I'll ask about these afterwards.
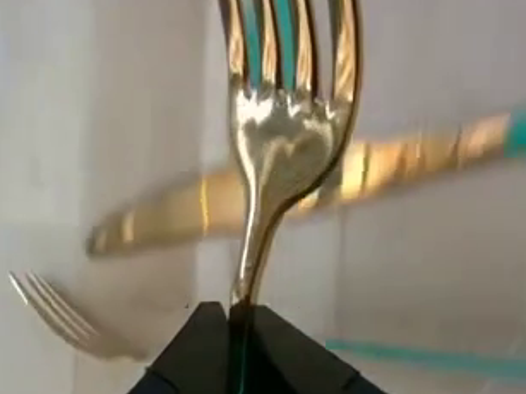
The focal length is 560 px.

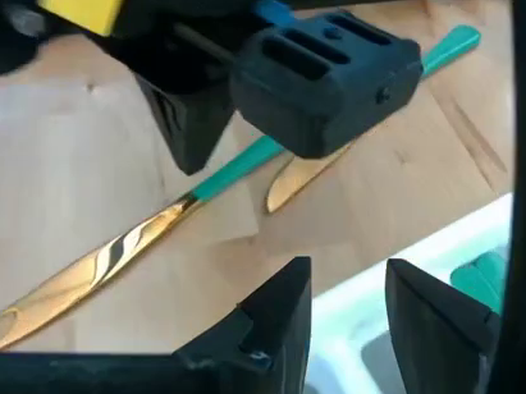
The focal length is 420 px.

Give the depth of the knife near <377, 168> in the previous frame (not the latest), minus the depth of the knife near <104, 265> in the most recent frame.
-48 millimeters
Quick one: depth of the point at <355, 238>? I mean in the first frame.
159 millimeters
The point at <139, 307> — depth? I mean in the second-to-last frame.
180 millimeters
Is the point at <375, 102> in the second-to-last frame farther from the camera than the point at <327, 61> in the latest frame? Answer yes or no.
yes
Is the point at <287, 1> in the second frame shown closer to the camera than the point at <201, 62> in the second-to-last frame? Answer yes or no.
no
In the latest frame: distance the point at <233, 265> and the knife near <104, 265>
62 millimeters
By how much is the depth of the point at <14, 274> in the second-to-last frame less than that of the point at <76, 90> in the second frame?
74 millimeters
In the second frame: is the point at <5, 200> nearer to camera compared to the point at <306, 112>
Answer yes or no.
no
